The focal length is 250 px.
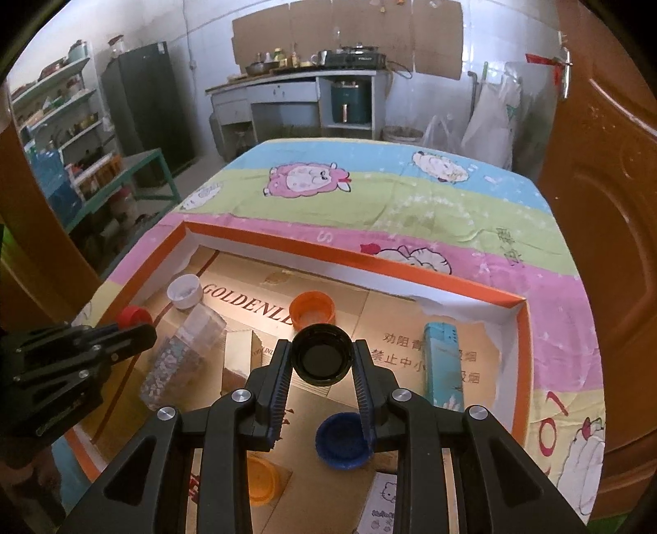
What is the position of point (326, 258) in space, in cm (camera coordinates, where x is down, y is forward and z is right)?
(-1.6, 17.9, 0.2)

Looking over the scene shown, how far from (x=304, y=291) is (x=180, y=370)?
105mm

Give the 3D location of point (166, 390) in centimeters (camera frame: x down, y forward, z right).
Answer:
(6.7, 12.4, -9.7)

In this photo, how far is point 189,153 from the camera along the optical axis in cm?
217.0

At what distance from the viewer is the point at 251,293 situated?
0.627 feet

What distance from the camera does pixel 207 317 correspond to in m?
0.149

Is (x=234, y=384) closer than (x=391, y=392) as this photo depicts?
No

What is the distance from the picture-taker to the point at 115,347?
11.1cm

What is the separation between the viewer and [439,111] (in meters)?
1.310

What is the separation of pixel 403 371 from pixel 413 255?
10.4 cm

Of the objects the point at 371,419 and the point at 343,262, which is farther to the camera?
the point at 343,262

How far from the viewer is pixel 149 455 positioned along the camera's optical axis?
0.048 m

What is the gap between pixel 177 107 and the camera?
1.777 meters

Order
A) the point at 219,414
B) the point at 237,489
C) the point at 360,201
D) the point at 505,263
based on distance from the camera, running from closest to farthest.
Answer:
1. the point at 237,489
2. the point at 219,414
3. the point at 505,263
4. the point at 360,201

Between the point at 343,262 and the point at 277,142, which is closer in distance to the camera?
the point at 343,262

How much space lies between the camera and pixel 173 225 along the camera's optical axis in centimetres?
27.4

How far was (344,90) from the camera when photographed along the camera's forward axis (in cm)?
119.4

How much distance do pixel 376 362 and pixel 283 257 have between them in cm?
10.6

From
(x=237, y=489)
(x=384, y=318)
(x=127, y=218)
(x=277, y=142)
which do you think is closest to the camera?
(x=237, y=489)

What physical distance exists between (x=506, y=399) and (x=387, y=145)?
0.408 metres

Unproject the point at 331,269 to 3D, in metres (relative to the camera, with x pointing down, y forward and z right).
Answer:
(-0.009, 0.185, 0.005)

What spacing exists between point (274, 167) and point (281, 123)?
5.502 feet

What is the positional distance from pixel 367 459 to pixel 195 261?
21.9cm
